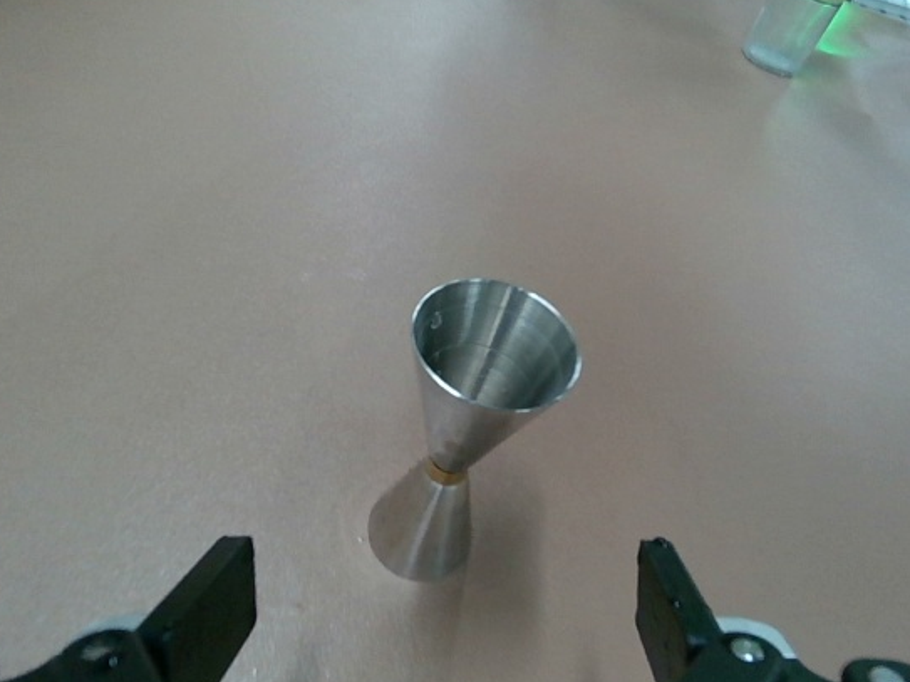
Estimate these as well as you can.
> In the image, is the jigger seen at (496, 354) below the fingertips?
No.
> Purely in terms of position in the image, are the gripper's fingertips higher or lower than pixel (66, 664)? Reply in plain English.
In the image, the gripper's fingertips appear higher than pixel (66, 664).
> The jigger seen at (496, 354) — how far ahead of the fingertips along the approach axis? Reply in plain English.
3.9cm more.
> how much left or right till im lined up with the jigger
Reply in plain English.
Estimate: 1.2cm right.
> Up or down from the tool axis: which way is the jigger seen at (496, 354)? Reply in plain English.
It's up.
